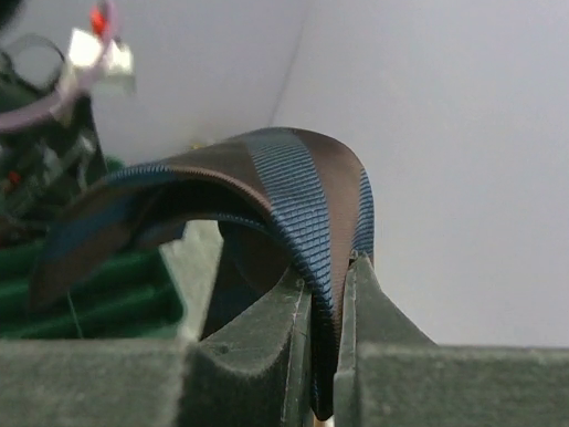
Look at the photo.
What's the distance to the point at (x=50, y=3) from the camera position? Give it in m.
roughly 0.615 m

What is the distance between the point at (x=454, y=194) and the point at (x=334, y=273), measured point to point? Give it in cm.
roughly 56.9 cm

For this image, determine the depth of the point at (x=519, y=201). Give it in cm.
roughly 55.5 cm

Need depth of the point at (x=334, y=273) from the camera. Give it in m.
roughly 0.113 m

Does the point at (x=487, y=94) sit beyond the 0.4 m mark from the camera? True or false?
true

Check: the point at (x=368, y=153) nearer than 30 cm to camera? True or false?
false

